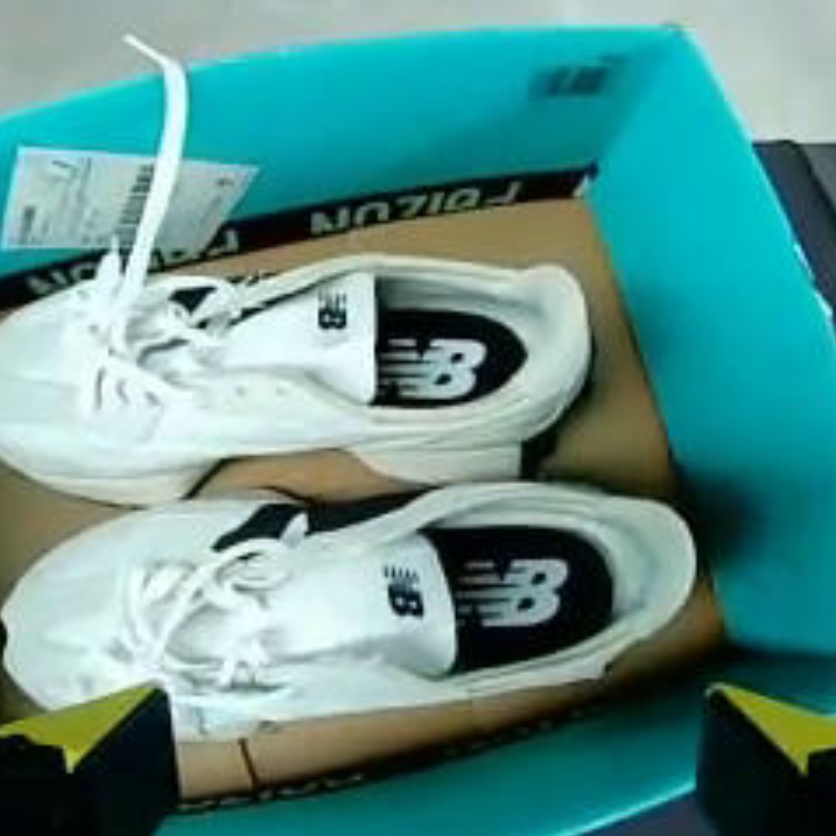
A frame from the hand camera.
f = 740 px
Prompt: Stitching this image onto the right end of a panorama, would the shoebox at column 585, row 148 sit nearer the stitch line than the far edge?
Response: No.

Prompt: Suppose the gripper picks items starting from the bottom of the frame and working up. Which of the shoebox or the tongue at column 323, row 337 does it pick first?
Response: The tongue.

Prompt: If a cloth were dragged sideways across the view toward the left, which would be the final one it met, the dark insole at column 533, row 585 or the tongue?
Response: The tongue.

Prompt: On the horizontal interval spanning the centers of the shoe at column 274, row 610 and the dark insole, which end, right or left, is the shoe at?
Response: Left.

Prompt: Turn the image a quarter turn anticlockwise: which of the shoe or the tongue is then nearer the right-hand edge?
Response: The shoe.

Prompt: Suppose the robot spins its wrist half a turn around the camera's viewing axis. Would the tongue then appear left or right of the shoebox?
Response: Right.

